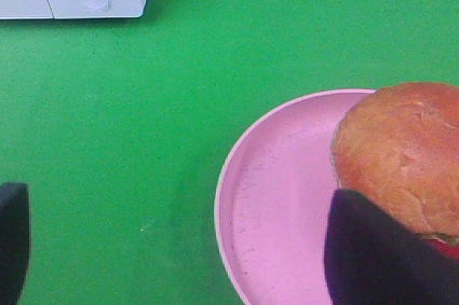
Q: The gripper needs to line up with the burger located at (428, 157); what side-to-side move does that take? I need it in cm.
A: right by 13.7 cm
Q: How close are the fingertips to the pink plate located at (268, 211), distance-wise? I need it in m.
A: 0.279 m
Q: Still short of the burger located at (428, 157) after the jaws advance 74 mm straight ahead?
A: yes
